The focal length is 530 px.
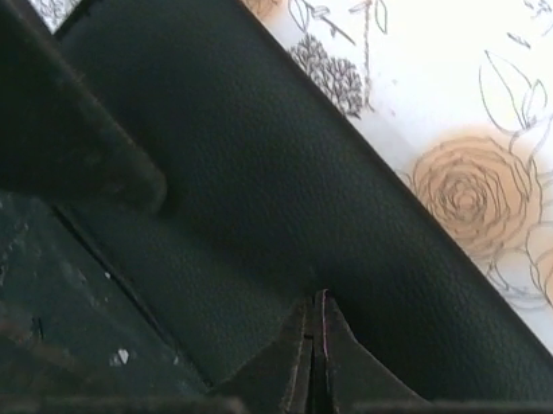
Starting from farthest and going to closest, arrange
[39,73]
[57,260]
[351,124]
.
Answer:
1. [57,260]
2. [351,124]
3. [39,73]

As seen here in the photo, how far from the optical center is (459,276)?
0.152m

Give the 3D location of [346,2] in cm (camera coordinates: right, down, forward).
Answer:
(2.3, -6.6, 17.3)

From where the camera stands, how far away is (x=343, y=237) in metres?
0.165

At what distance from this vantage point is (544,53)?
147 mm

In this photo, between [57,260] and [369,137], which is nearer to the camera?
[369,137]

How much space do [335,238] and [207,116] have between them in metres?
0.060

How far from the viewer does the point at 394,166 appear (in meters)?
0.168

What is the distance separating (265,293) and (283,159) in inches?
1.80

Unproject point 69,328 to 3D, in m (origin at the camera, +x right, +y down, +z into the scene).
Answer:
(-0.093, 0.055, 0.244)

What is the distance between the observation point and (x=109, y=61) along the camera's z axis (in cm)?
19.8

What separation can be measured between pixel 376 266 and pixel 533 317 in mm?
50

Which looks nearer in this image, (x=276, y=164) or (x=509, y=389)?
(x=509, y=389)

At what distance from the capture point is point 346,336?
0.109m

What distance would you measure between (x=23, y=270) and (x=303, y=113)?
162 millimetres

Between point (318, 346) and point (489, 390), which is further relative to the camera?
point (489, 390)

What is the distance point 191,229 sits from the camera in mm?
190

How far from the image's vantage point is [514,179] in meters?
0.152

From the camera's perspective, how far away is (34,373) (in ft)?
0.237

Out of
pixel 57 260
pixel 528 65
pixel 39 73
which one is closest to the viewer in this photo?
pixel 39 73

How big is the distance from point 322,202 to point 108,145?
0.065 m

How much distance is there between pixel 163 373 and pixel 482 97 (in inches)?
6.42

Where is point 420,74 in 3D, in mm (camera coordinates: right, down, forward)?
(45, -41, 163)
